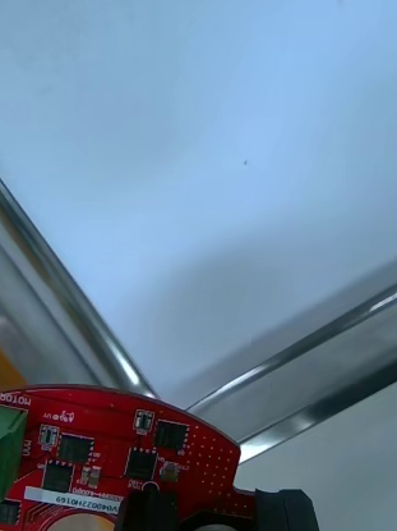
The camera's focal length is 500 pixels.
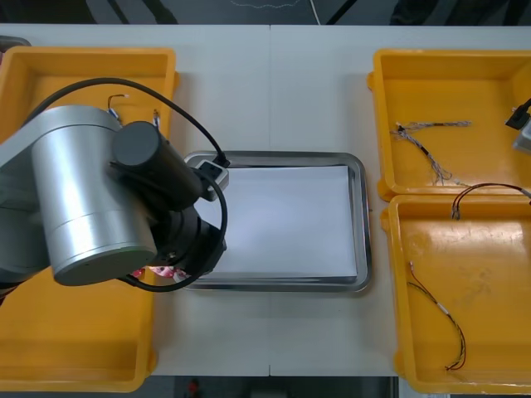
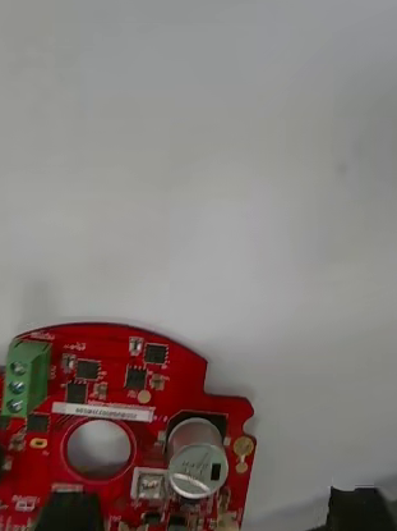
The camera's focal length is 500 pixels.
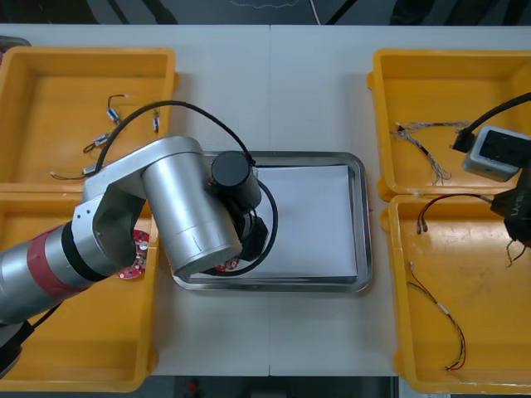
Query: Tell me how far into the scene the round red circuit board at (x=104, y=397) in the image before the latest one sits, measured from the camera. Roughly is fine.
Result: ~14 cm.
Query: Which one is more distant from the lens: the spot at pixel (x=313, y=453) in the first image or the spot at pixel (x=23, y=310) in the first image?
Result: The spot at pixel (x=313, y=453) in the first image.
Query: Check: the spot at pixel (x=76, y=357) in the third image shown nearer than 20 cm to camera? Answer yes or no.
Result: Yes.
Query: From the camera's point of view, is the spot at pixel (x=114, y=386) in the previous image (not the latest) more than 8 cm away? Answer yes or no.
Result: Yes.
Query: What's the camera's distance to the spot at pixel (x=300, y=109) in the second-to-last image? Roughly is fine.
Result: ~13 cm.
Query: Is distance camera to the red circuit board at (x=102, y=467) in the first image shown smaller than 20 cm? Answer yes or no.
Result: Yes.
